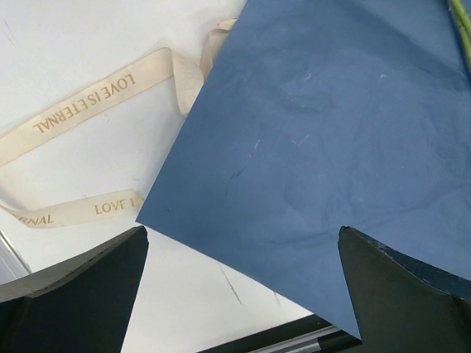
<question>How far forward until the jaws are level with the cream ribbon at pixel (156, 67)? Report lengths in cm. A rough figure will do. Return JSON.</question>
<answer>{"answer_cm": 19}</answer>
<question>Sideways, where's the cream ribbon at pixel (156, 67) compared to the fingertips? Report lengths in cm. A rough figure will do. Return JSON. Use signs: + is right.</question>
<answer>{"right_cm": -8}</answer>
